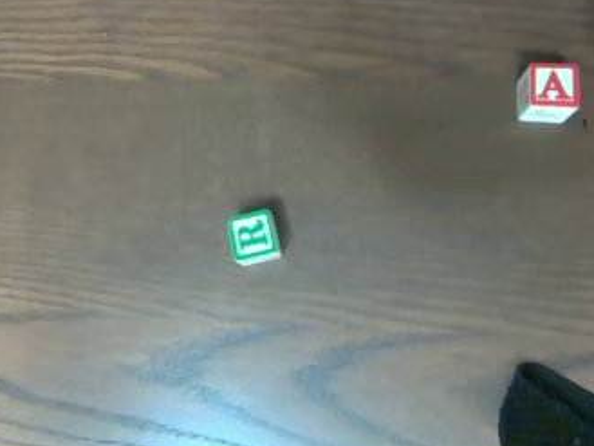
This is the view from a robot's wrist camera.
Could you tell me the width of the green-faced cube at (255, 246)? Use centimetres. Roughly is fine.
Around 3 cm.
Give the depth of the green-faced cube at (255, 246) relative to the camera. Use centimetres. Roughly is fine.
Around 39 cm.
